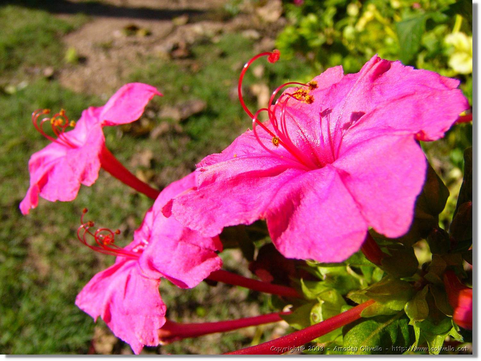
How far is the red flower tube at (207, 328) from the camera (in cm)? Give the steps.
Edges: (158, 337), (289, 311)
Actual size ≈ 3.6 cm
Size in the image = √((289 − 158)² + (337 − 311)²) = 134 px
Focal length ≈ 490 px
Distance from the camera = focal length × actual size ÷ size in the image = 490 × 3.6 ÷ 134 = 13.2 cm
